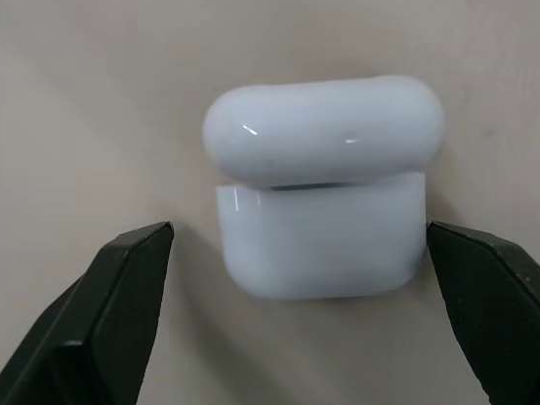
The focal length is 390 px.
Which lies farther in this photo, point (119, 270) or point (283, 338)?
point (283, 338)

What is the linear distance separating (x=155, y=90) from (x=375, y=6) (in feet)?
0.198

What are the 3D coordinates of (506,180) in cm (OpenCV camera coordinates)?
(6.1, -0.6, 10.0)

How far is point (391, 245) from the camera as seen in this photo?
8.5cm

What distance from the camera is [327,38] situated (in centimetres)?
9.9

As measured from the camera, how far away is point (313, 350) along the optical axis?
9.9 centimetres

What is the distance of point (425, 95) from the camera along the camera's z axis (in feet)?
0.242

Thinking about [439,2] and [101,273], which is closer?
[101,273]

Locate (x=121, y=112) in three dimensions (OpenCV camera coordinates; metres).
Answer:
(-0.040, -0.024, 0.103)

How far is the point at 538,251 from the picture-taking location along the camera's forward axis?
0.100 m

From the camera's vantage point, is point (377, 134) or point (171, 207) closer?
point (377, 134)

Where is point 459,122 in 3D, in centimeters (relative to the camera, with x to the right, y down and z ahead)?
(4.9, -2.1, 10.0)

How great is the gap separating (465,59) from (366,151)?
5.0 cm

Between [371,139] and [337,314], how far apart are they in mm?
49

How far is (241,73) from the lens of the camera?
0.331ft

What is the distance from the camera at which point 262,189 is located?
0.083 m

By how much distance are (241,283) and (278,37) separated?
6.3 centimetres

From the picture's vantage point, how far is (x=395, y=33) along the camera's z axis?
0.099 meters

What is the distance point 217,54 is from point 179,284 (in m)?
0.062

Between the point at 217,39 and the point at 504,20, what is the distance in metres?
0.073

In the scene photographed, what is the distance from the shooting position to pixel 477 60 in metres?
0.099
